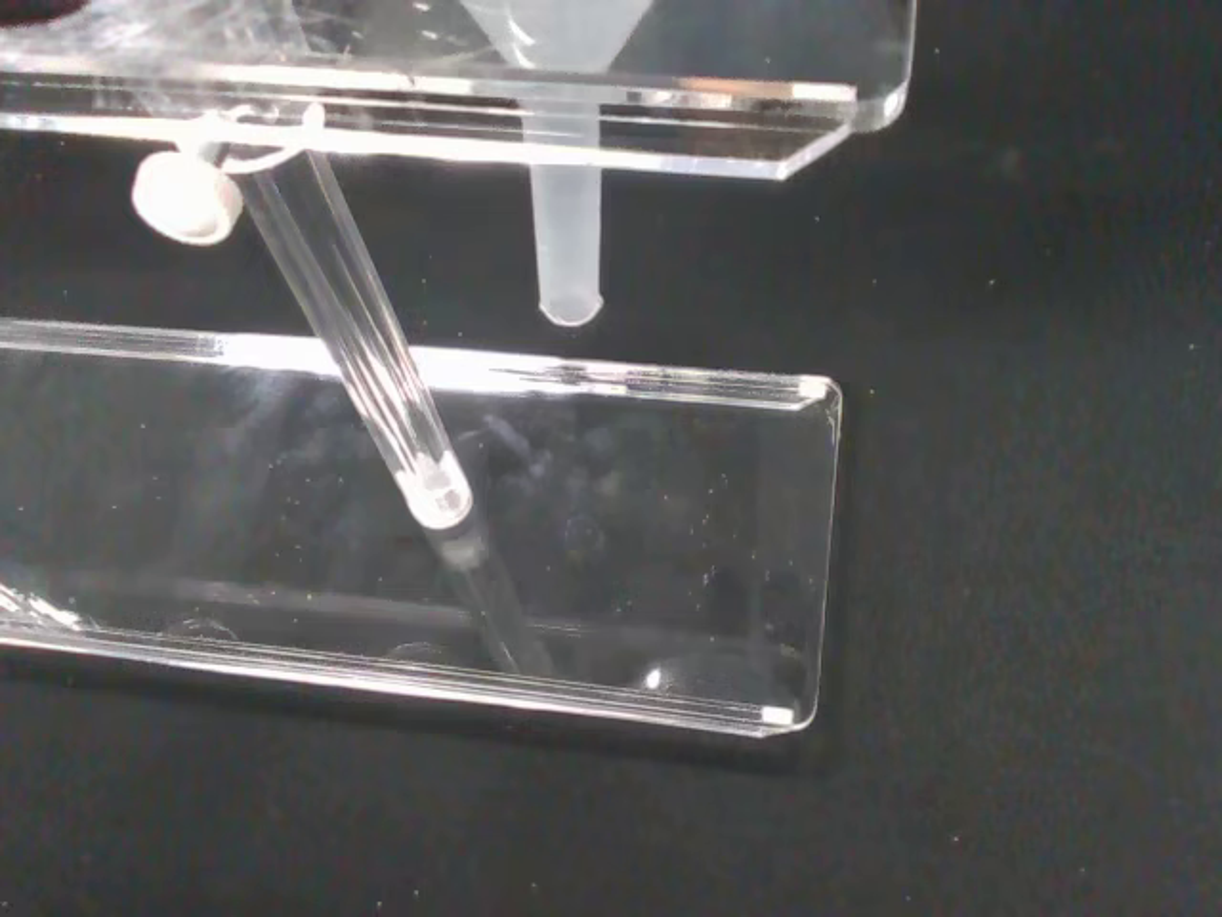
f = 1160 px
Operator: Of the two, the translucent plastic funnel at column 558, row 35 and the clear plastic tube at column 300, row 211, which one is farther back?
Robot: The clear plastic tube
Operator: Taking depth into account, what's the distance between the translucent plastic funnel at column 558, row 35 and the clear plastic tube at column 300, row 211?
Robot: 86 millimetres
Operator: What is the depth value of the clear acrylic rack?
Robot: 308 millimetres
